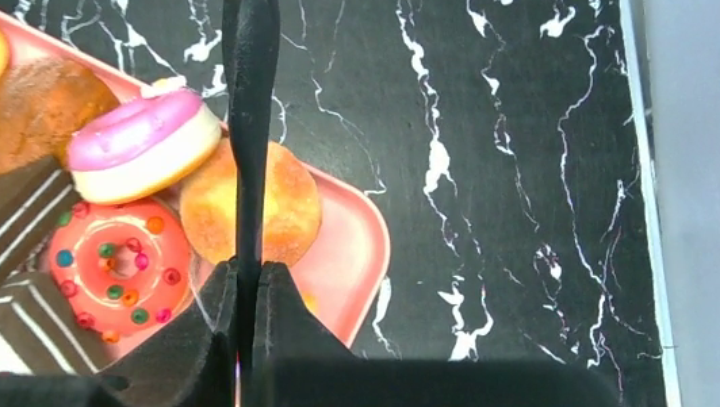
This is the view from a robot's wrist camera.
The pastries located at (141,145) from the point at (192,0), distance?
Close to 0.111 metres.
Guess how far the pastries located at (141,145) is from the lens.
0.224 metres.
In this picture, how far from the camera is the point at (483,200)?
I'd say 0.321 metres.
distance from the point at (402,245) to the point at (496,262)?
Looks like 0.051 metres.
What distance is the point at (436,344) from the camera at?
I'd estimate 0.313 metres.
